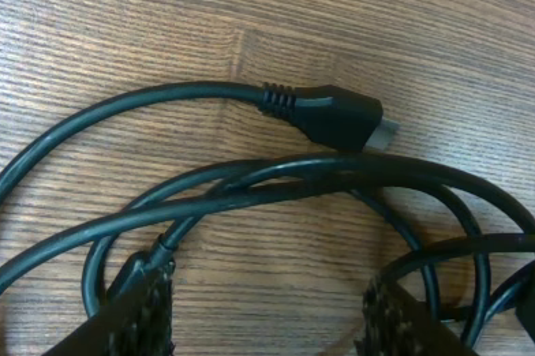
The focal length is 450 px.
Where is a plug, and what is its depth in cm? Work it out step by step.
Position in the image: (336, 115)
Edge pixels: (319, 143), (337, 88)
Size in pixels = √((337 - 319)² + (143 - 88)²) = 58 px
Real size ≈ 2.1 cm
Depth = focal length · real size / size in pixels = 450 · 2.1 / 58 = 16.3 cm
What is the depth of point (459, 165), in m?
0.192
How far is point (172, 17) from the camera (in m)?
0.149
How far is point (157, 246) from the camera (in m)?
0.147
